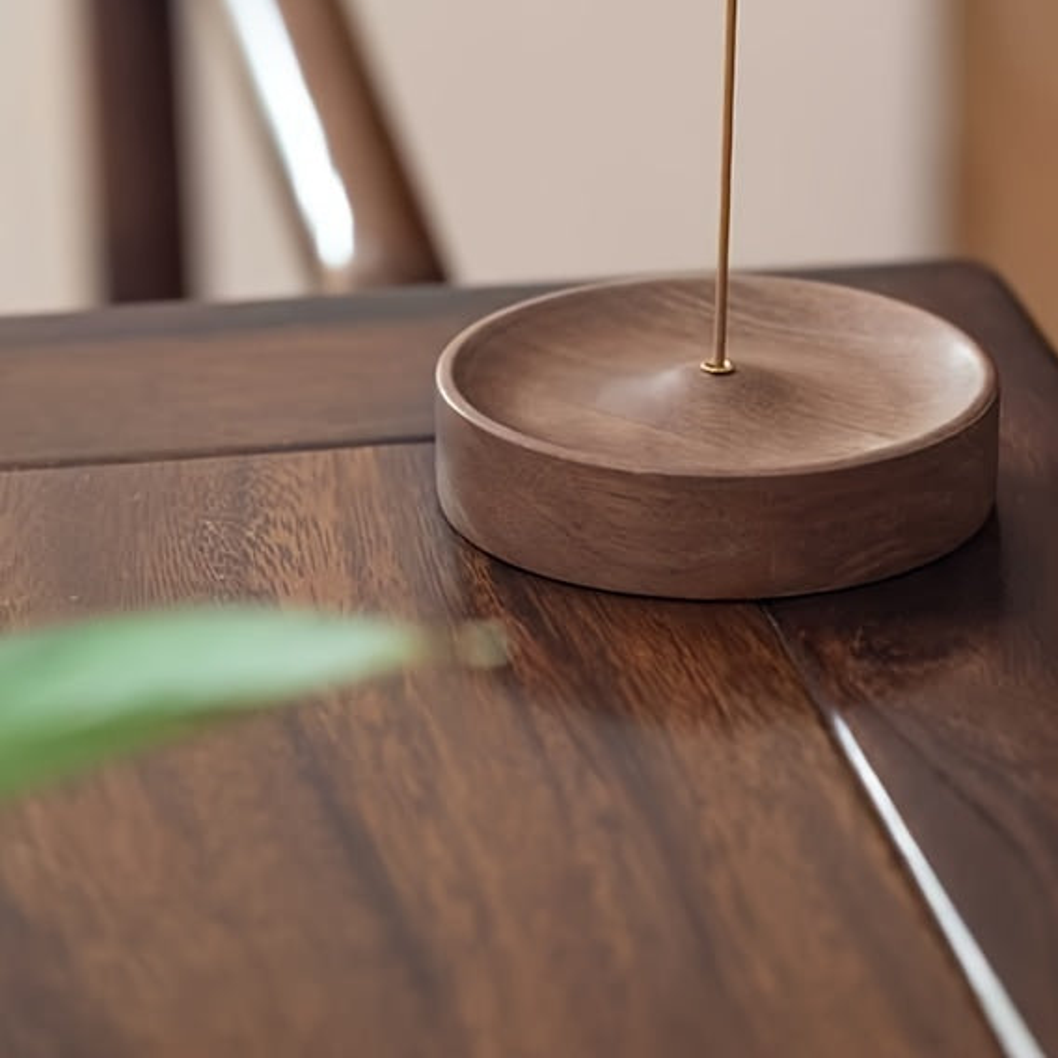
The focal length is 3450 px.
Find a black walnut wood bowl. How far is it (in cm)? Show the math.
Pixel: (716, 449)
Endpoints: (436, 438), (995, 438)
Size in the image = 995 - 436 = 559 px
True size ≈ 9.5 cm
Depth = focal length · true size / size in the image = 3450 · 9.5 / 559 = 58.6 cm
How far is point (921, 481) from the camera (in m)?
0.575
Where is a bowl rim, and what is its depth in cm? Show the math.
Pixel: (708, 474)
Endpoints: (434, 384), (993, 401)
Size in the image = √((993 - 434)² + (401 - 384)²) = 559 px
True size ≈ 9.5 cm
Depth = focal length · true size / size in the image = 3450 · 9.5 / 559 = 58.6 cm
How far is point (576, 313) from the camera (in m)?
0.644
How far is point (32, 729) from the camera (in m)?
0.530
